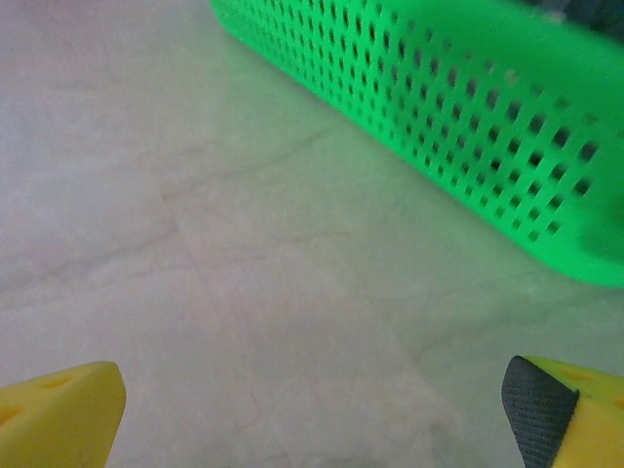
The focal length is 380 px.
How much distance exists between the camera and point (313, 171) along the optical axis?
194 millimetres

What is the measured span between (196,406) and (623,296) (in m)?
0.165

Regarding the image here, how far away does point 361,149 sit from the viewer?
200 mm

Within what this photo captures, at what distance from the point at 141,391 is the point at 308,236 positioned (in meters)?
0.089

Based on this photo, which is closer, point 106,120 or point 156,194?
point 156,194

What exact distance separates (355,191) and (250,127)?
2.98 inches

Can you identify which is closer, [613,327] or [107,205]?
[613,327]

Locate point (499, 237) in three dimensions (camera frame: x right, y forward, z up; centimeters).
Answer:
(8.3, 16.4, -0.1)

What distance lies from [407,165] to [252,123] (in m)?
0.091

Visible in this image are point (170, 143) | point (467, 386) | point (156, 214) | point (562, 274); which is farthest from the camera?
point (170, 143)

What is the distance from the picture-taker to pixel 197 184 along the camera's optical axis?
195 millimetres

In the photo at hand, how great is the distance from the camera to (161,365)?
143mm

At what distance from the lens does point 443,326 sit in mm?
144

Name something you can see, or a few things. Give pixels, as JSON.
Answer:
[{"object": "green basket", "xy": [440, 97]}]

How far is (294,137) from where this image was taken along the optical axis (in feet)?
0.685

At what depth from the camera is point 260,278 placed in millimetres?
161

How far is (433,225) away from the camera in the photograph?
0.557 feet

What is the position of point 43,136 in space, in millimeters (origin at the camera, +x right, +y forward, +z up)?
(-158, 226, 59)
